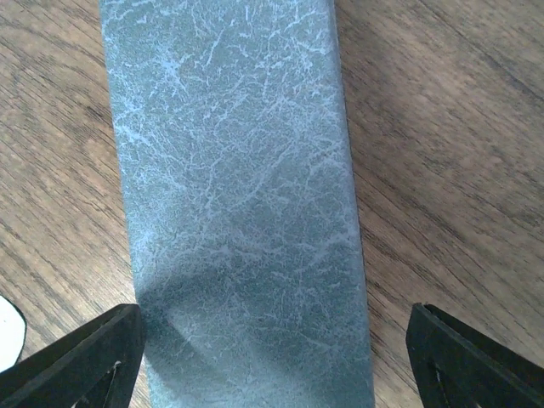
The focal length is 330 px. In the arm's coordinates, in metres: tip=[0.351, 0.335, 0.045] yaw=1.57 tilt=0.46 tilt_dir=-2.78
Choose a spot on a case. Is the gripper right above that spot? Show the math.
Case: pixel (238, 187)
Going straight down, the gripper lands at: (275, 323)
Error right in the image ≈ -0.009 m
Error up in the image ≈ 0.039 m
Image right, in the arm's axes = (cos(yaw), sin(yaw)) = (cos(1.57), sin(1.57)) = (0.001, 1.000)
Image up, in the arm's axes = (-sin(yaw), cos(yaw)) = (-1.000, 0.001)
Move = error right × image right + error up × image up = -0.009 × (0.001, 1.000) + 0.039 × (-1.000, 0.001) = (-0.039, -0.009) m
Target = tip + move = (0.351, 0.335) + (-0.039, -0.009) = (0.312, 0.326) m
Length of the move = √((-0.039)² + (-0.009)²) = 0.040 m
Lined up (within 0.02 m)? 0.040 ≥ 0.02, so no
